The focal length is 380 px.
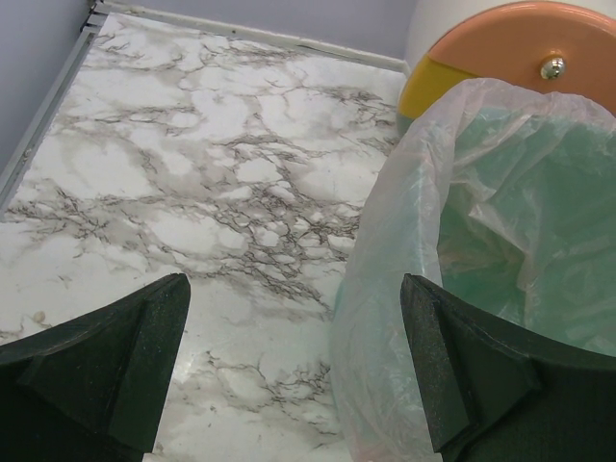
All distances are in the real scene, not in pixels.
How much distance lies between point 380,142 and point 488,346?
0.50 m

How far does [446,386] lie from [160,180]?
43.4cm

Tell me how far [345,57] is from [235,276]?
422 mm

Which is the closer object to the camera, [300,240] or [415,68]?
[415,68]

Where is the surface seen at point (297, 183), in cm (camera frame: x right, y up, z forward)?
(-1.7, 6.8, 49.4)

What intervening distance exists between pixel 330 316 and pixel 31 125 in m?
0.45

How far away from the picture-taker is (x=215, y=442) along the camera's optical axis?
349 mm

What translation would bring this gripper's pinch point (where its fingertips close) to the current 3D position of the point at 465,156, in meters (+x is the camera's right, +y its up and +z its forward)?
(0.105, 0.069, 0.090)

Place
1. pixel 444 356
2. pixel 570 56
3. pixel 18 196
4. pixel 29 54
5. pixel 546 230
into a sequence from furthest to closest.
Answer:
pixel 29 54 → pixel 18 196 → pixel 570 56 → pixel 546 230 → pixel 444 356

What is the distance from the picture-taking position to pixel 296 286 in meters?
0.43

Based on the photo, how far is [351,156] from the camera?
0.53 metres

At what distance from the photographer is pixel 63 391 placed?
0.240ft

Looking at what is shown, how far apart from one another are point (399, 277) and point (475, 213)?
0.14m

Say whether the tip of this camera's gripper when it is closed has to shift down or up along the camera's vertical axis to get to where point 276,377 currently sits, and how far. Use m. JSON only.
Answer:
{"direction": "down", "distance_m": 0.126}

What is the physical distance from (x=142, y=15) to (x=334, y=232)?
1.513 ft

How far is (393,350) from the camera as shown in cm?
16.5

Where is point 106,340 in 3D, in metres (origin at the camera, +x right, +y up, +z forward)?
(-0.048, -0.025, 0.088)

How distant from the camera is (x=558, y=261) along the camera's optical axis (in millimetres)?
334

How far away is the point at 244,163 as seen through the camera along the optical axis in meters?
0.49

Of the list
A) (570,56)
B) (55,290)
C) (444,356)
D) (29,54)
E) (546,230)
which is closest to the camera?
(444,356)

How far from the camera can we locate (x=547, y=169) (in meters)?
0.27

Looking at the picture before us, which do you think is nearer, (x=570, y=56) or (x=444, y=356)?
(x=444, y=356)

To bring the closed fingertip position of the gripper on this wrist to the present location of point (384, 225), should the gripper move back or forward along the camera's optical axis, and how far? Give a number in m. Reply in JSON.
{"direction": "forward", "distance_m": 0.054}

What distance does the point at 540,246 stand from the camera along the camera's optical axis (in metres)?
0.32

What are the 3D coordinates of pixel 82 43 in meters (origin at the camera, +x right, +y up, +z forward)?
(-0.338, 0.283, 0.550)

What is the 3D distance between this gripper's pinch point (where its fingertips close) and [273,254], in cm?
29.6

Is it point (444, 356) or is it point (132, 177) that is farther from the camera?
point (132, 177)
